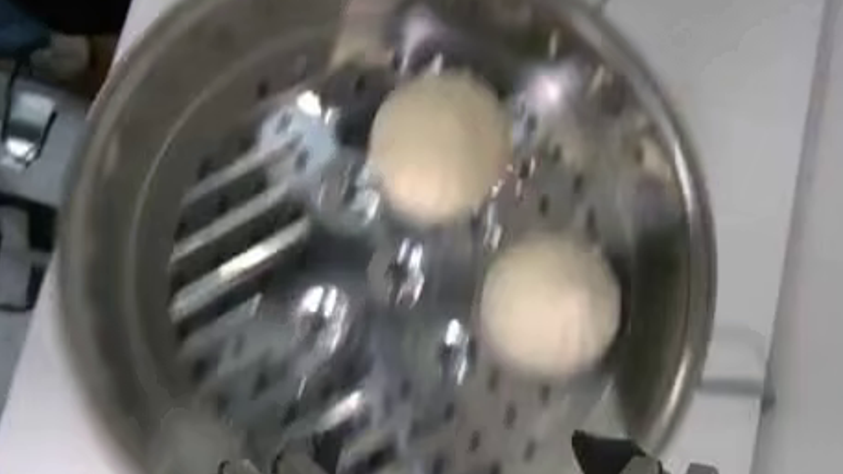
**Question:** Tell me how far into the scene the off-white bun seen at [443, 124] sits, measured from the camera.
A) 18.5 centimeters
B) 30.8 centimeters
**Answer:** B

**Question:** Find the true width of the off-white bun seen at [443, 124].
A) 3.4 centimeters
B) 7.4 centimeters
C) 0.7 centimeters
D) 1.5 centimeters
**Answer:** B

